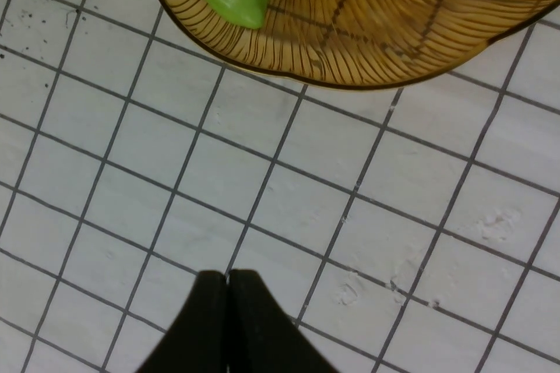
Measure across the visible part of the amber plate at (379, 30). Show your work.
True span ≈ 17.1 cm
Opposite edges: (174, 21), (535, 21)
Span in pixels = 535 - 174 = 361 px
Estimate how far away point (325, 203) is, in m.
0.30
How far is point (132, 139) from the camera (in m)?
0.32
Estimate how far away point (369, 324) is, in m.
0.30
